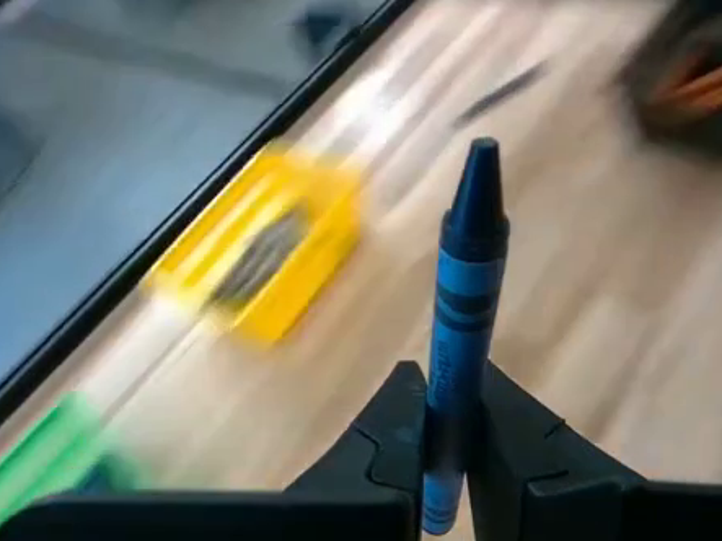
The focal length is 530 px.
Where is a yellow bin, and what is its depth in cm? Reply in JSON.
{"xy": [286, 180], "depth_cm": 45.8}
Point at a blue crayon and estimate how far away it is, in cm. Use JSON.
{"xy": [475, 225], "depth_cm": 6.5}
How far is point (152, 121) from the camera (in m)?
2.50
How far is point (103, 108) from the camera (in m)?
2.74
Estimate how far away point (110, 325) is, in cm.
47.1
